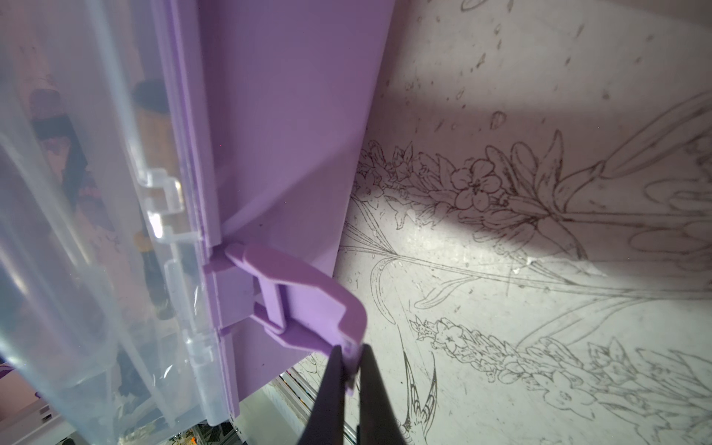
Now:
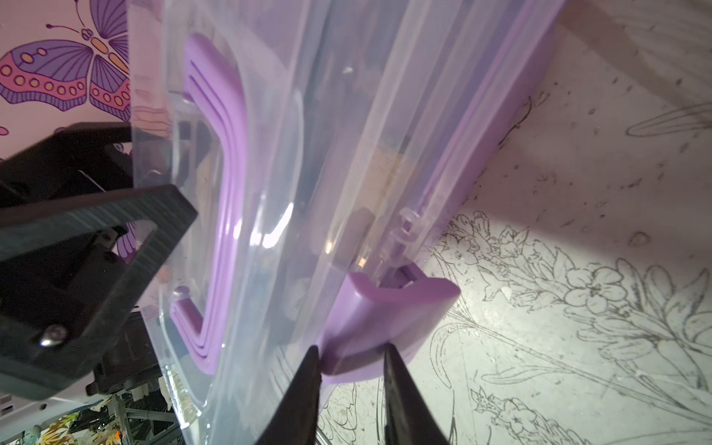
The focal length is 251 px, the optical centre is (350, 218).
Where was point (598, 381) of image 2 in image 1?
[500, 279]
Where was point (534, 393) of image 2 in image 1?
[456, 308]
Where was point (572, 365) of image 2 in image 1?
[477, 270]
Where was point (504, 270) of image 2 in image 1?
[405, 193]
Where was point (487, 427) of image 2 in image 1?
[429, 353]
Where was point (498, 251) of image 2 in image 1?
[395, 175]
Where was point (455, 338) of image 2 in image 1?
[386, 273]
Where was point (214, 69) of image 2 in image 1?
moved
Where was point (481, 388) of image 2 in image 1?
[417, 317]
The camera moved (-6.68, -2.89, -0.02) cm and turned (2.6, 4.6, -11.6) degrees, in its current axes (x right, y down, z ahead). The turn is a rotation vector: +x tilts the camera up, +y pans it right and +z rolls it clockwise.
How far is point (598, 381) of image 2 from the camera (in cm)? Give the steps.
In image 1: (500, 279)
Lens distortion: small, but non-square pixels can throw off triangulation
Depth ≈ 12.1 cm
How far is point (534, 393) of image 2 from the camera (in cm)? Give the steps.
In image 1: (456, 308)
Lens distortion: small, but non-square pixels can throw off triangulation
Depth ≈ 13.9 cm
